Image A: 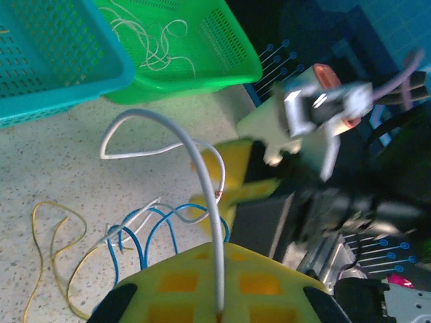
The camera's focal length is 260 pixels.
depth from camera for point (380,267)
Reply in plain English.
It's roughly 66.3 cm from the lens.

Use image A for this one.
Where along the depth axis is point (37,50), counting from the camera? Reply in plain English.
It's roughly 32.4 cm from the lens.

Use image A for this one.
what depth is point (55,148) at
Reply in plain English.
30.4 cm or so.

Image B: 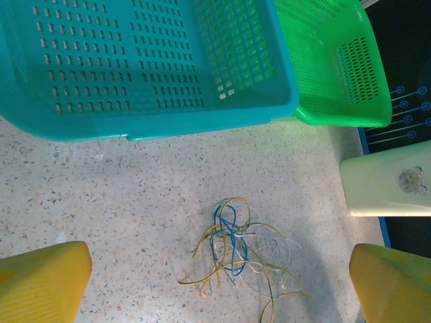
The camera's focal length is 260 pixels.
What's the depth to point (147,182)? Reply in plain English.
Its depth is about 27.1 cm.

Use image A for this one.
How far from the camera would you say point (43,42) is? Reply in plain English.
It's 31.8 cm away.

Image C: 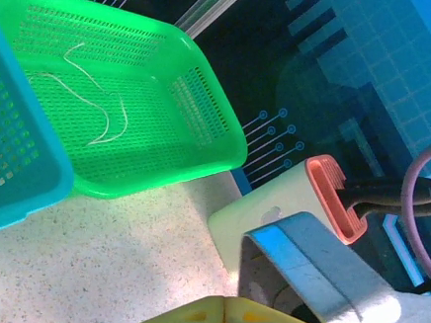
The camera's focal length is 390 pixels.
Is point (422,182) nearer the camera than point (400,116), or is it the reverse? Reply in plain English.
Point (422,182) is closer to the camera.

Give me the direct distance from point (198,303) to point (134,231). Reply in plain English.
Best guess: 44.8 cm.

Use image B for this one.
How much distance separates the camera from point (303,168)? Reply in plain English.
Somewhere near 45.4 cm.

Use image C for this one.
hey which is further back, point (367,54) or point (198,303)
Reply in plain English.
Point (367,54) is farther.

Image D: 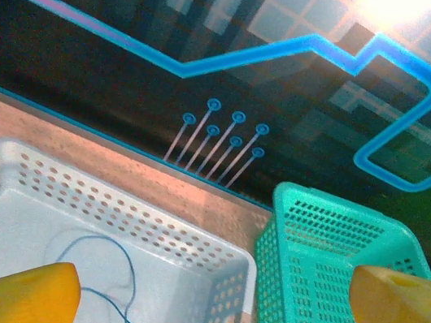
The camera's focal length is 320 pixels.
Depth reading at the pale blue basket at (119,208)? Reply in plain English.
Depth: 33.6 cm.

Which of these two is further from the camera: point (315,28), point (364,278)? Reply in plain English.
Point (315,28) lies farther out.

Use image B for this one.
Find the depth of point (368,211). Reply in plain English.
Estimated at 50.2 cm.

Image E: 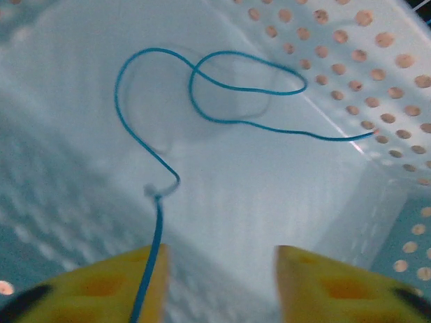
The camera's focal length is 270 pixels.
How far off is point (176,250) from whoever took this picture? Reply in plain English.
15.8 cm or so.

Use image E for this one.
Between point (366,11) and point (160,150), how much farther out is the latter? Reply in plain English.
The gap is 3.6 cm.

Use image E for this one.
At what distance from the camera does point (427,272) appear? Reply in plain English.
16.3 cm.

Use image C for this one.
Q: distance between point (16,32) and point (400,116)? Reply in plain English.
Roughly 58.0 cm in a straight line.

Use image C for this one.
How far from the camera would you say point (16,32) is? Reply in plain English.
46.8 cm or so.

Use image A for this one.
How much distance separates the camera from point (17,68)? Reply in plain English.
The depth is 30.6 cm.

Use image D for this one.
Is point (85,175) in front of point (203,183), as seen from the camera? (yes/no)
Yes.

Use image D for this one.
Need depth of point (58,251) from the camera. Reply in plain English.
33.1 cm from the camera.

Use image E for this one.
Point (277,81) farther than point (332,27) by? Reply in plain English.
Close to 4.1 cm.

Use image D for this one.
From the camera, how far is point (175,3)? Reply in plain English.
Its depth is about 32.4 cm.

